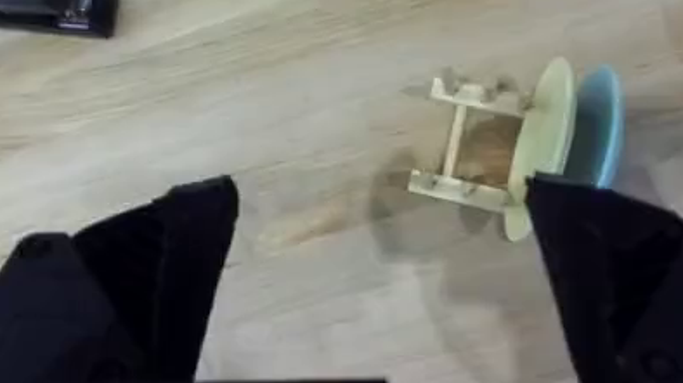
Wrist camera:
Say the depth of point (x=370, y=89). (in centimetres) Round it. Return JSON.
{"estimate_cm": 47}
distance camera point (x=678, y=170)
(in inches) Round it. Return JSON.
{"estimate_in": 17}
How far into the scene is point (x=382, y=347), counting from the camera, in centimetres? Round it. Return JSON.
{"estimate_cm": 45}
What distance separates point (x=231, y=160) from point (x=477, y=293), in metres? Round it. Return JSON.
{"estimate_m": 0.21}
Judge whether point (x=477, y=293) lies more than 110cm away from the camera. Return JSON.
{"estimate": false}
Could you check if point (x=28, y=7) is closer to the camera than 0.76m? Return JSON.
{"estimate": true}
